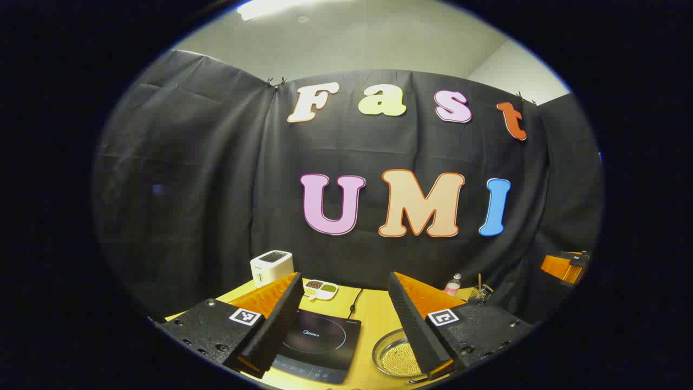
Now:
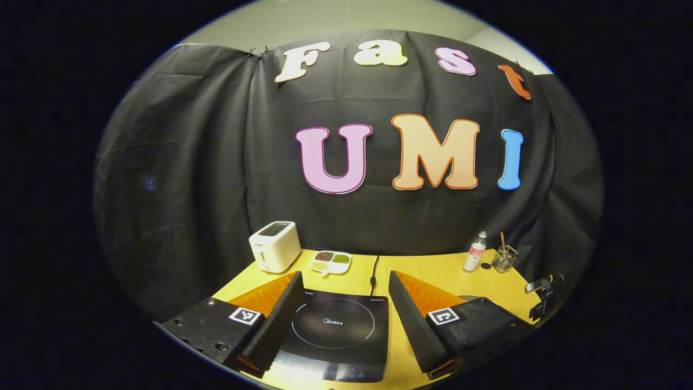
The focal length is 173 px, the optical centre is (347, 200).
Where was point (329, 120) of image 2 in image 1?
[330, 168]
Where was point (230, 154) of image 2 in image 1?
[242, 185]
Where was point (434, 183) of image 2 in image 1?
[416, 232]
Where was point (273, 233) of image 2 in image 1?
[272, 260]
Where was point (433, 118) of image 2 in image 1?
[421, 171]
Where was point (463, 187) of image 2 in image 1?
[443, 235]
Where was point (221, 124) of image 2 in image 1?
[236, 156]
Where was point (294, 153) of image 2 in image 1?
[297, 194]
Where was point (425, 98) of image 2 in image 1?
[416, 151]
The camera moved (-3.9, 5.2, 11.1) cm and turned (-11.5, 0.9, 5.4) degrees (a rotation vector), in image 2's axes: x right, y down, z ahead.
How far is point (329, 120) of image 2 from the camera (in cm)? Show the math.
Same point in image 1: (330, 168)
Lens distortion: too large to triangulate
Depth: about 61.4 cm
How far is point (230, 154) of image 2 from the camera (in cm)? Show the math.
Same point in image 1: (242, 185)
Lens distortion: too large to triangulate
Depth: about 66.8 cm
